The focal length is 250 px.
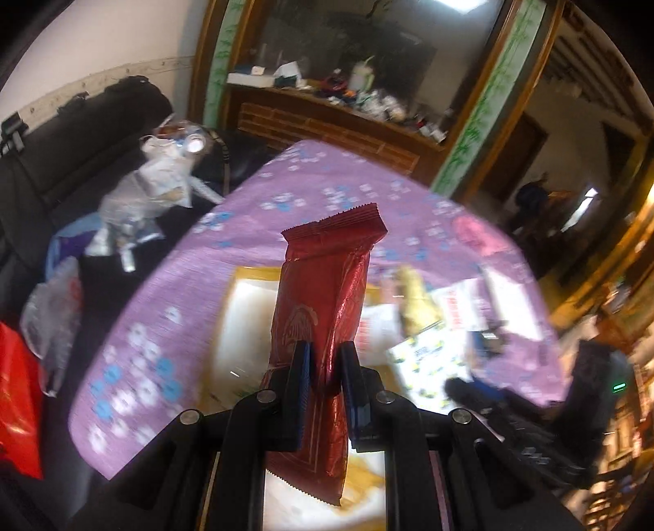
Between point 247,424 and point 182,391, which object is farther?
point 182,391

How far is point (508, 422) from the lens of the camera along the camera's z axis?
11.6 centimetres

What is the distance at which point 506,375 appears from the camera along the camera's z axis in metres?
0.34

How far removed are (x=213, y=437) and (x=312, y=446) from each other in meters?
0.05

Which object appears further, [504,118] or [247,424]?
[504,118]

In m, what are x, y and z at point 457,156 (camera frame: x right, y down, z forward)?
(0.790, -0.740, 1.191)

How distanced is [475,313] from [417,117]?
1240 millimetres

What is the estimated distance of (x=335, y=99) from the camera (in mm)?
1016

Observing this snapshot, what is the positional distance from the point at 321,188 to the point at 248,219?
0.22 meters

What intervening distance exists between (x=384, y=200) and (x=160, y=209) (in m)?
0.74

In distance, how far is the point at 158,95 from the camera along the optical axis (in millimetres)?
772

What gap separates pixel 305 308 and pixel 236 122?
144.7cm

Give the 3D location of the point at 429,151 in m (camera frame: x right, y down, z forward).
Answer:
(0.551, -0.676, 1.091)

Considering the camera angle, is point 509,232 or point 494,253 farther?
point 509,232

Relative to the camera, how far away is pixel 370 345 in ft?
0.89

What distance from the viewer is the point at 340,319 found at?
0.12m

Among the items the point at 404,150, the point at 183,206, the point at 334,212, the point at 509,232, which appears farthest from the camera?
the point at 509,232

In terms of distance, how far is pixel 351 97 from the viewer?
1006 mm

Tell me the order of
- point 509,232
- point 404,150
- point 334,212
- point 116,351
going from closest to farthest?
point 116,351
point 334,212
point 404,150
point 509,232

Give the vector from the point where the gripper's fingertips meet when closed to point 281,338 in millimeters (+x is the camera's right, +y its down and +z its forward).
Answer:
(-25, -1, 16)

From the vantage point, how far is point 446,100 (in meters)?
0.98

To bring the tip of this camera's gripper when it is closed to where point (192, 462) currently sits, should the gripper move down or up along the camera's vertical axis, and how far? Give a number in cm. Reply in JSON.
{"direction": "down", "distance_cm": 1.7}

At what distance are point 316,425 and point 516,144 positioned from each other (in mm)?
5126

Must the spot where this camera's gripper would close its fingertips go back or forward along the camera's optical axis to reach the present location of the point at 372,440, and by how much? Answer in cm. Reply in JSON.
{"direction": "back", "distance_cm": 6.4}

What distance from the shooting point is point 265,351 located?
26.4cm

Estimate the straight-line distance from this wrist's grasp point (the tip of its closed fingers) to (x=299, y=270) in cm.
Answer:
5.3

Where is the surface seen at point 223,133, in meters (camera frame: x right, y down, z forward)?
(-0.535, -0.796, 1.104)
